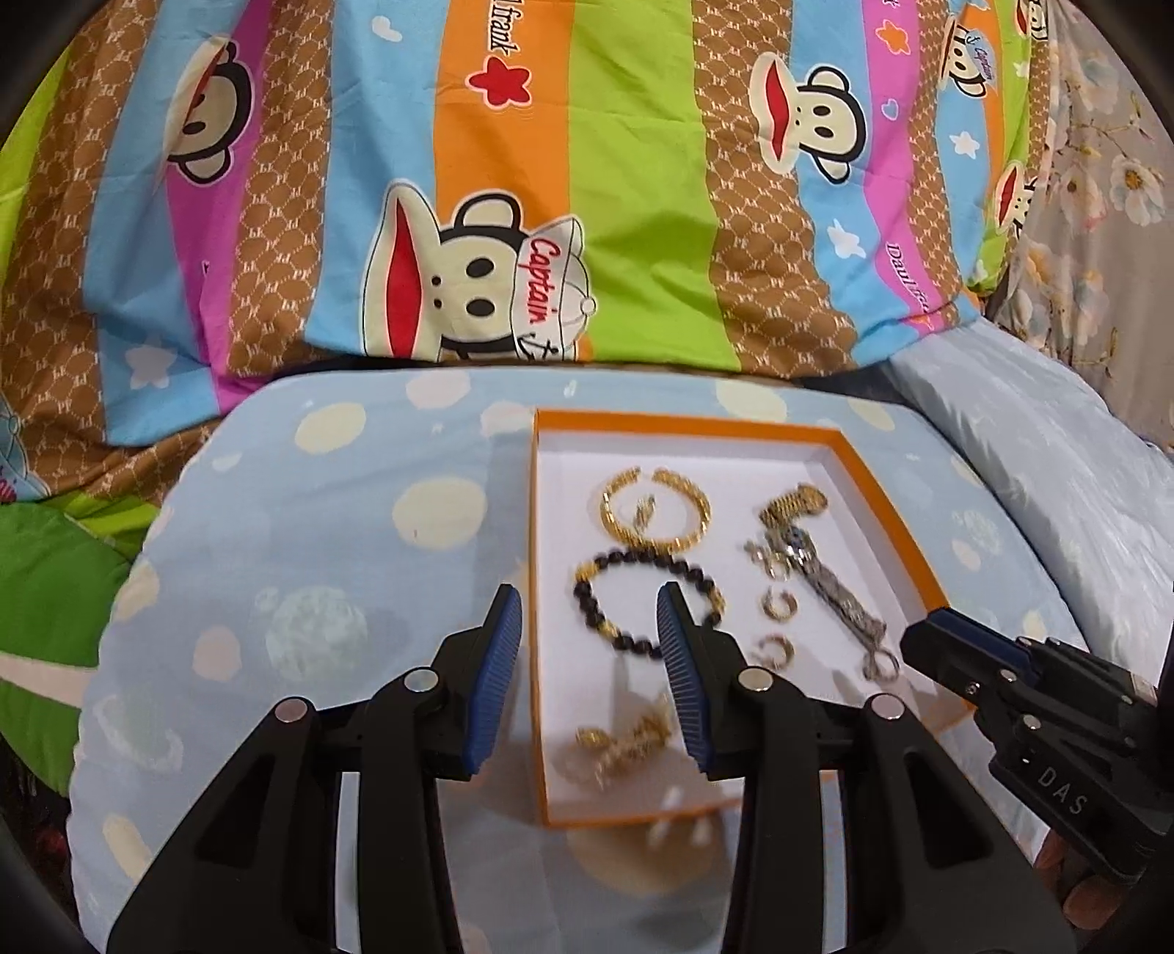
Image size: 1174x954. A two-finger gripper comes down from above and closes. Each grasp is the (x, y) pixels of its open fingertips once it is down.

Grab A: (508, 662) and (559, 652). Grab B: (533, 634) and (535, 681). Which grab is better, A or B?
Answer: A

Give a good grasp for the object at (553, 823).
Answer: [[494, 696], [573, 660]]

